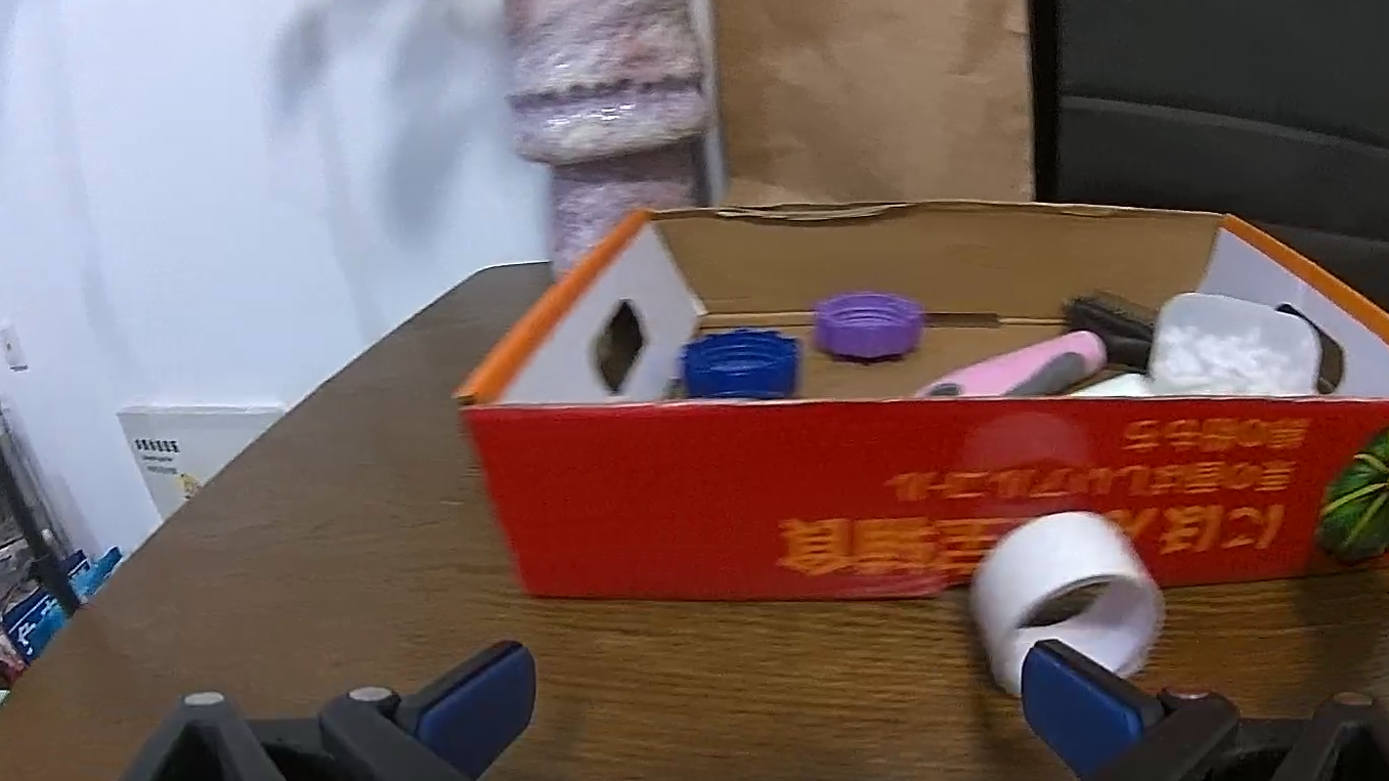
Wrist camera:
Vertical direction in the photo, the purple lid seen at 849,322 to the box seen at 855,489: down.
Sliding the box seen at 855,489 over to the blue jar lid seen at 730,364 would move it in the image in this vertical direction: up.
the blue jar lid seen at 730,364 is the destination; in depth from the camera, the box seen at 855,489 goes farther
